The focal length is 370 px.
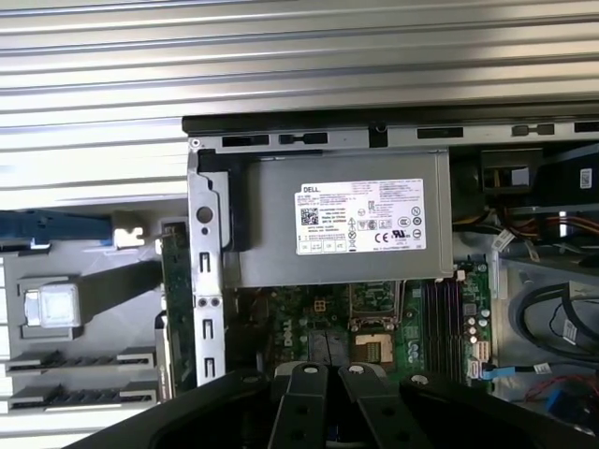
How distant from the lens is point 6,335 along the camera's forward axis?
15.07 inches

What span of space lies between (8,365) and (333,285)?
12.83 inches

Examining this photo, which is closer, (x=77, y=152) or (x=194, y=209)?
(x=194, y=209)

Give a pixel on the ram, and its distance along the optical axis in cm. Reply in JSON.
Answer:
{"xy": [443, 329], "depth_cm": 36.1}

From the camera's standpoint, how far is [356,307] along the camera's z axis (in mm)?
365

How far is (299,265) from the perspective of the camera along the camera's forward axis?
0.732ft

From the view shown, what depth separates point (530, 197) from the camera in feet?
0.96

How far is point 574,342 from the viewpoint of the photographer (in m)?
0.37

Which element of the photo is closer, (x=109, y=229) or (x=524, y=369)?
(x=109, y=229)

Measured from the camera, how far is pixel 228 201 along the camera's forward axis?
0.688 feet

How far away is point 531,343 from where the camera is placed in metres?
0.38

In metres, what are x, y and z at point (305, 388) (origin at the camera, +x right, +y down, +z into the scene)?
(0.002, 0.044, 0.102)

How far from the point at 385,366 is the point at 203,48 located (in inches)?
14.59

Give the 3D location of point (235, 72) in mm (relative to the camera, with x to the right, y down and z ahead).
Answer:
(-66, -160, 377)

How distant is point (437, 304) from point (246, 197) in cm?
23.7

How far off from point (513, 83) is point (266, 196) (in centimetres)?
30.2

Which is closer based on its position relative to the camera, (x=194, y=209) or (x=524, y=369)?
(x=194, y=209)

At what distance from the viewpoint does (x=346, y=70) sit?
37.3cm
